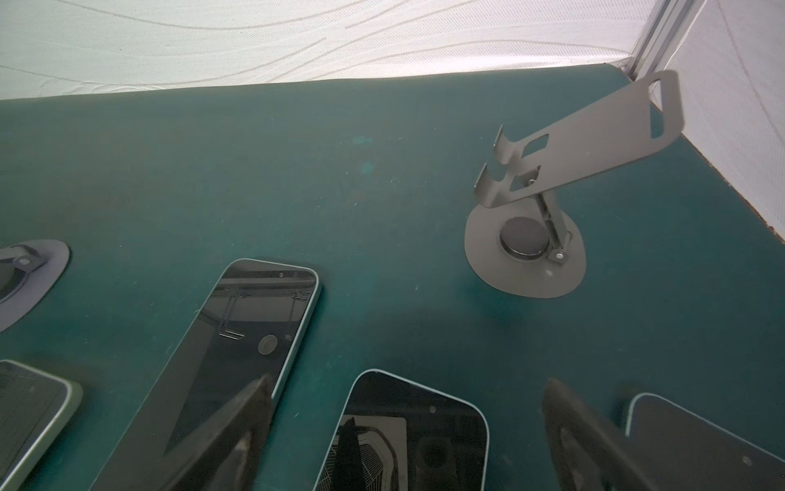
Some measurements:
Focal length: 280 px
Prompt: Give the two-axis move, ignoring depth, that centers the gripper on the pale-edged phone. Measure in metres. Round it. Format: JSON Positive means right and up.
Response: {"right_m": 0.00, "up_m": -0.06}

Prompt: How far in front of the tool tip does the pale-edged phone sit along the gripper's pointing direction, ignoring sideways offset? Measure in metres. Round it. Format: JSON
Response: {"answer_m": 0.02}

